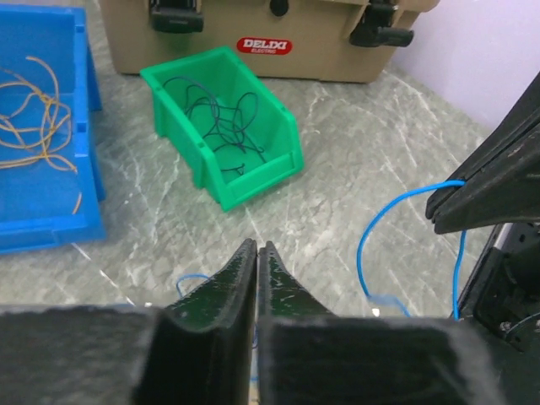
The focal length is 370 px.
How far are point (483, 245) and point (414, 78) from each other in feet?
1.226

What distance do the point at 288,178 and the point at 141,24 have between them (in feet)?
0.838

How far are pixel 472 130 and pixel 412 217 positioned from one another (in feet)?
0.817

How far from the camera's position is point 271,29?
48.0 centimetres

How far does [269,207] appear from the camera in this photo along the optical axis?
0.447 meters

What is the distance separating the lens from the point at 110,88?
0.490m

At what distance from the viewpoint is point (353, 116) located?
56.7 centimetres

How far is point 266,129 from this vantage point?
0.462 m

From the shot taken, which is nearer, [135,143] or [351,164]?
[135,143]

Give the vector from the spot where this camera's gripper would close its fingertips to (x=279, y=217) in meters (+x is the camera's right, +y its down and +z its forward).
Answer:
(0.016, 0.000, 0.293)

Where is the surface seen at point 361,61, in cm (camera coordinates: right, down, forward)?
(14.1, -21.7, 55.8)

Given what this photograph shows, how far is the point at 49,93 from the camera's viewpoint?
453 mm

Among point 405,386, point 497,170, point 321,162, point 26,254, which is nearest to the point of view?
point 405,386

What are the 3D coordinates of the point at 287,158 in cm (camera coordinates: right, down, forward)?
(2.1, -5.3, 43.5)

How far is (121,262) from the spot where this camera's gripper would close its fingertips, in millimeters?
272

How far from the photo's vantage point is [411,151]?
0.556 meters

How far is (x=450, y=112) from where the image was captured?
0.630m

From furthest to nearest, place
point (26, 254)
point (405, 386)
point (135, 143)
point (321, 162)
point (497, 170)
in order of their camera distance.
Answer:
point (321, 162)
point (135, 143)
point (26, 254)
point (497, 170)
point (405, 386)

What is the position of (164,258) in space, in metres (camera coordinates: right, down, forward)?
(-0.111, 0.059, 0.385)

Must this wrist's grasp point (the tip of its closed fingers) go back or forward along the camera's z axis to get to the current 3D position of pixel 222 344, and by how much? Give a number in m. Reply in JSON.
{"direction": "back", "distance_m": 0.098}

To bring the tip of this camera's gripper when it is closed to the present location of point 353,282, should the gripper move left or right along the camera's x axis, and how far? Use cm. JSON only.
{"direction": "right", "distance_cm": 10.1}

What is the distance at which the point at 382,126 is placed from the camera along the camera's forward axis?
1.870 feet

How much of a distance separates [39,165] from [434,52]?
2.146 ft

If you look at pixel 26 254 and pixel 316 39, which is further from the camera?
pixel 316 39

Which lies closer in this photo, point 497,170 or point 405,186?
point 497,170

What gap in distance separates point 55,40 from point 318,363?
1.589ft
